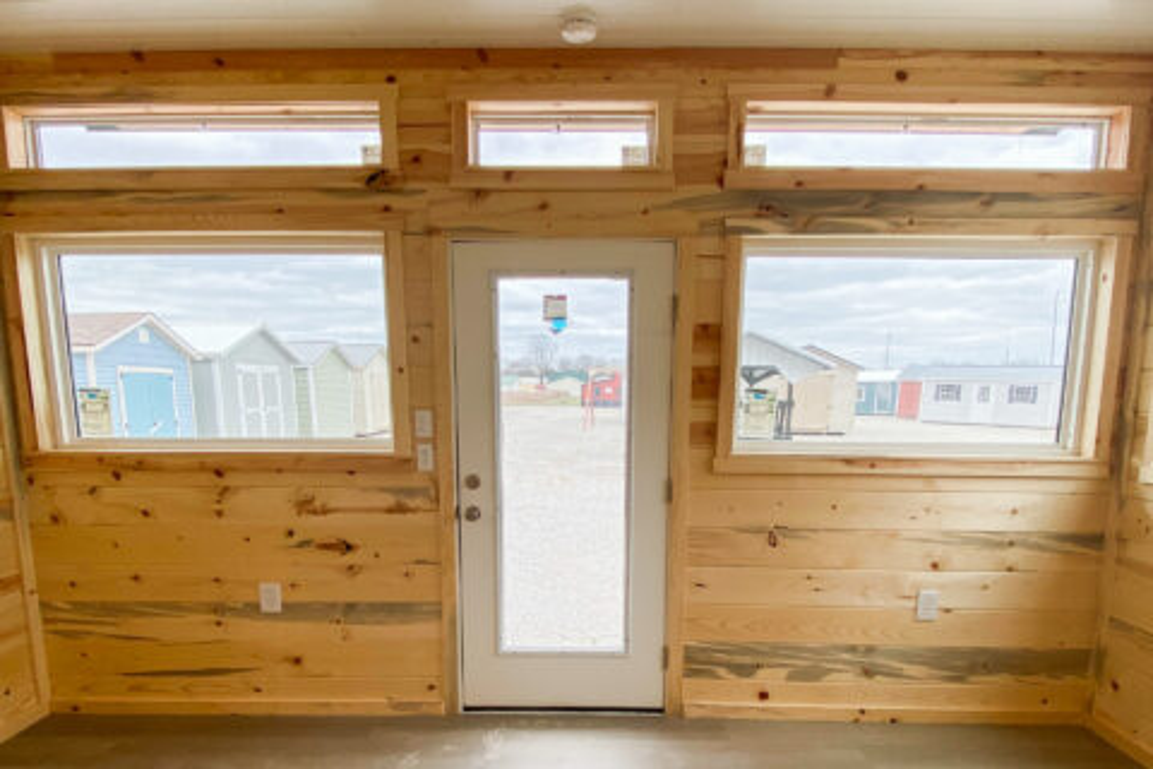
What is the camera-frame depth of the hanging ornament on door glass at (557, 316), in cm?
177.1
